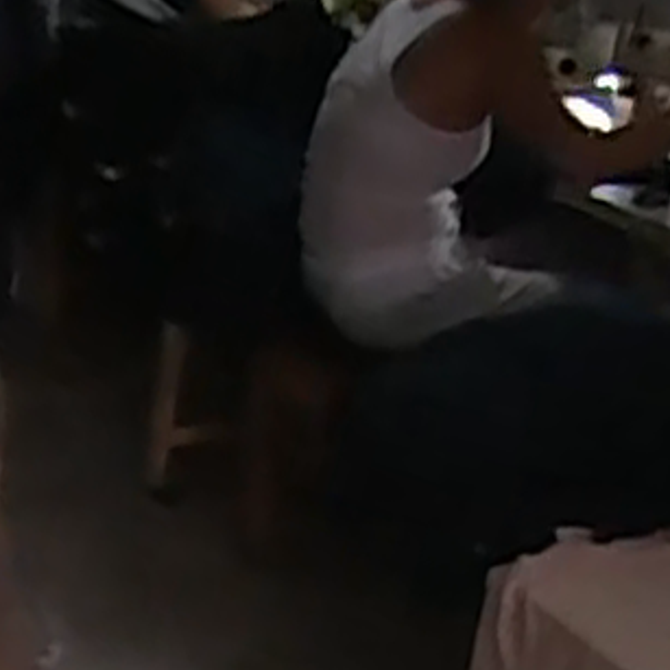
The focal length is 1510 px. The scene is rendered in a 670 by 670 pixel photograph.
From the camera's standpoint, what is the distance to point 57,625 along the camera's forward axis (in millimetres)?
2248

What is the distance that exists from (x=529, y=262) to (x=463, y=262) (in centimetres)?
10.3

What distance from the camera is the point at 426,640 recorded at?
2.07 meters

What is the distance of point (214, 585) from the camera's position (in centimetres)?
218.3

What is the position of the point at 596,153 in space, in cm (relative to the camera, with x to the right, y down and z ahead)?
(34.9, -24.0, 209.3)

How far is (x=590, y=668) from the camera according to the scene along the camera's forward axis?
5.193 ft

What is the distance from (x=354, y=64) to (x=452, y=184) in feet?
0.74

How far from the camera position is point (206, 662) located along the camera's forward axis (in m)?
2.17

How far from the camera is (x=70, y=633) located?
2234 millimetres

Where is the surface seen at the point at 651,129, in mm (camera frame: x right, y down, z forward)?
(420, -271, 2092)

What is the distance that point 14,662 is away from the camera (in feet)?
6.59

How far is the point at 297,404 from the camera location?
2.02m

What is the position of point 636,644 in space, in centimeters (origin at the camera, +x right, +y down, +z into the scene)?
(31.0, 31.9, 156.0)

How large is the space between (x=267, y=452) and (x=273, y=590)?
21.1 centimetres

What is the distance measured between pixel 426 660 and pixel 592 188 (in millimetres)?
680

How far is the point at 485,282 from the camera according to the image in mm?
2083

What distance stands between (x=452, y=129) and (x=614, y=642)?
2.586 ft

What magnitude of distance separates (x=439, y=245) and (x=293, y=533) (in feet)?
1.46
